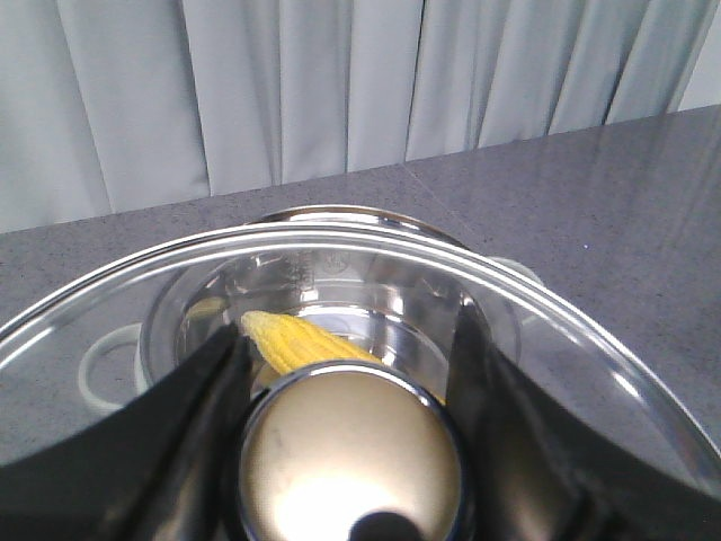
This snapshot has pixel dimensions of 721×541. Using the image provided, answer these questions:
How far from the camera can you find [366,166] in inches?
31.00

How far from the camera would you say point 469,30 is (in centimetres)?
73.0

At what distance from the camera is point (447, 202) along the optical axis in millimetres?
720

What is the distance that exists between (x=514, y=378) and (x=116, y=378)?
441 millimetres

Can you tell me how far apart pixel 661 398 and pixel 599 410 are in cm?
27.7

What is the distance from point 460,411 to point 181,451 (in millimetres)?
57

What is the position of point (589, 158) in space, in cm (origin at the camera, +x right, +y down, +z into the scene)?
(34.4, -13.2, 83.8)

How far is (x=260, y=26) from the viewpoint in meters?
0.619

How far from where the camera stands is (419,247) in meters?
0.201

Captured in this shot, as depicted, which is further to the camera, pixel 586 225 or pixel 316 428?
pixel 586 225

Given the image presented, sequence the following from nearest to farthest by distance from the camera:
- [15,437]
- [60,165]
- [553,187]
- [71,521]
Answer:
[71,521], [15,437], [60,165], [553,187]

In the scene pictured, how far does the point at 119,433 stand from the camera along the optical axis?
7.6 centimetres

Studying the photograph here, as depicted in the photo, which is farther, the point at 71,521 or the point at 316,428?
the point at 316,428

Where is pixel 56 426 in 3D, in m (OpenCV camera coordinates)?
(-0.232, 0.138, 0.424)

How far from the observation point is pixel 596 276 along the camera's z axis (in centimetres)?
60.4

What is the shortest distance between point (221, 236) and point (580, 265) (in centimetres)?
51.9

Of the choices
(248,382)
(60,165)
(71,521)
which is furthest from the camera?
(60,165)

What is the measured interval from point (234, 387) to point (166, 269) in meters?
0.088

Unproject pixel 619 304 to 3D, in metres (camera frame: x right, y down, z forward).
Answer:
(0.262, 0.060, 0.567)

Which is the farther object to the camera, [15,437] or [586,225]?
[586,225]

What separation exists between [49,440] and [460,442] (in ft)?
1.372

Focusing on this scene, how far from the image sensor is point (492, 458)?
9.3cm

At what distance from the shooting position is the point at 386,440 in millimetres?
98
